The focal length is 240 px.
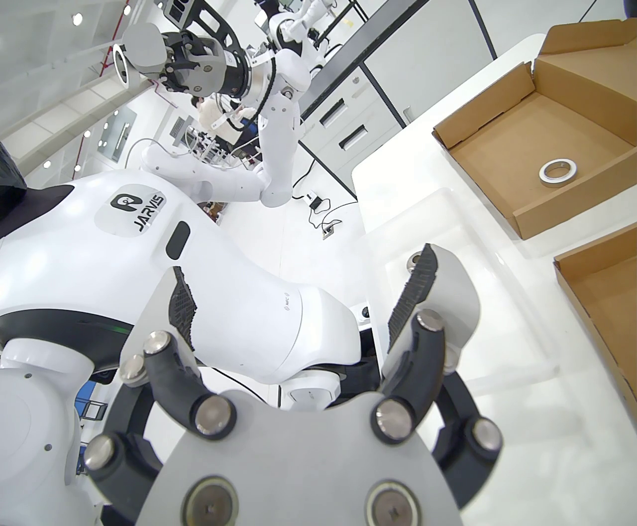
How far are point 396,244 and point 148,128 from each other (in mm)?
6588

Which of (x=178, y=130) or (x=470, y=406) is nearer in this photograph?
(x=470, y=406)

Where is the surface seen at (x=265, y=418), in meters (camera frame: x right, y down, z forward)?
(-0.011, 0.040, 0.058)

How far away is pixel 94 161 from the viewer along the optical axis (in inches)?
197.66

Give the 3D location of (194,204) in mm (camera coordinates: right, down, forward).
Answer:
(-192, -85, 402)

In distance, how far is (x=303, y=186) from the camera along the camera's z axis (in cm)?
263.1

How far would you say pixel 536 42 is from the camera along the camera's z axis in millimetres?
498

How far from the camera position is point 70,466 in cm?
23.6

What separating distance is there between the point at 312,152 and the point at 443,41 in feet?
1.885

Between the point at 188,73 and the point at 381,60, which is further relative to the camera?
the point at 381,60

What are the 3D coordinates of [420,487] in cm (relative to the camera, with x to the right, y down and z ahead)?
(2.4, 4.9, 4.7)

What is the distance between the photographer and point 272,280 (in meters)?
0.486

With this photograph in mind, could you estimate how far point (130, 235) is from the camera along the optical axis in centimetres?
28.3

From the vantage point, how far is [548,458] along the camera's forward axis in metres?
0.232

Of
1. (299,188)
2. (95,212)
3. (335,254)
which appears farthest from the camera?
(299,188)

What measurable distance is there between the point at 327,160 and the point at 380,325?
2.725 feet

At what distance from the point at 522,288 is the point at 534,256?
54 millimetres

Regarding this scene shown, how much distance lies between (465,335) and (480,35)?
3.590 feet

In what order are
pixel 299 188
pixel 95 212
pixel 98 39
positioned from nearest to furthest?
pixel 95 212, pixel 299 188, pixel 98 39

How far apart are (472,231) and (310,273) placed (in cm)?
142.4

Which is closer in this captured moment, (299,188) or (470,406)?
(470,406)

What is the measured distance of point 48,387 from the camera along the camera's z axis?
24.0 cm

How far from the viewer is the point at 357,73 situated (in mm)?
790
